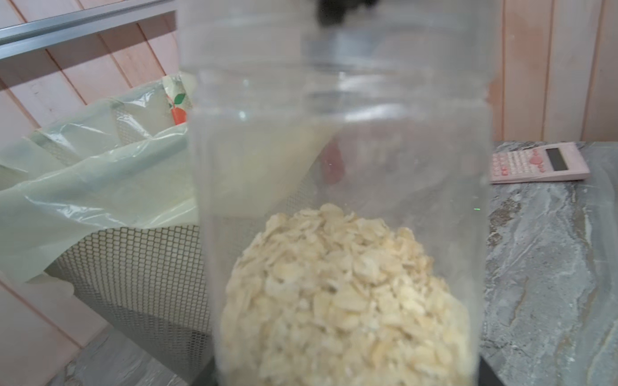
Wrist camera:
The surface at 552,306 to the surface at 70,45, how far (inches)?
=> ~29 inches
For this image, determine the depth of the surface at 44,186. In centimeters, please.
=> ~16 centimeters
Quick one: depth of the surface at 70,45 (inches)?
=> ~20 inches
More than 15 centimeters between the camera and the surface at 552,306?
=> yes
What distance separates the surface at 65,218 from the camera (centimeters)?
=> ~16 centimeters
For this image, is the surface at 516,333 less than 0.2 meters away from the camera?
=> no
